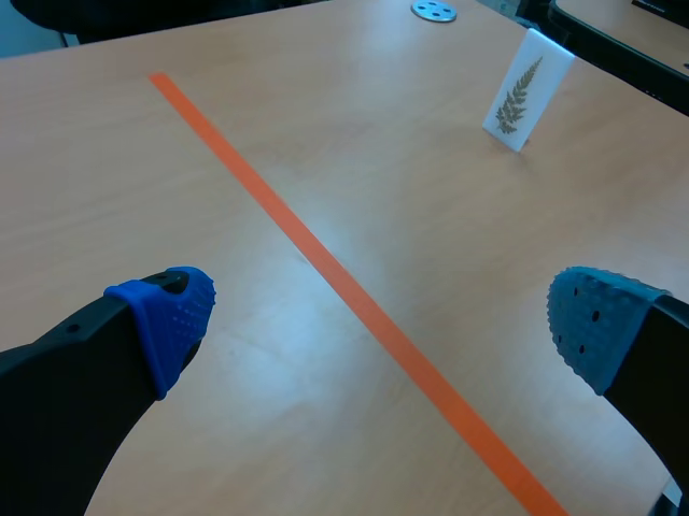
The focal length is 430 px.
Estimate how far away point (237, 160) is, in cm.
40.5
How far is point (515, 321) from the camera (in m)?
0.339
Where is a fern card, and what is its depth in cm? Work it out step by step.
Position in the image: (539, 67)
Edge pixels: (505, 79), (547, 103)
Size in the image = √((547 - 505)² + (103 - 79)²) = 48 px
Real size ≈ 5.1 cm
Distance = focal length × real size / size in the image = 430 × 5.1 / 48 = 45.7 cm
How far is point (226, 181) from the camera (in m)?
0.388
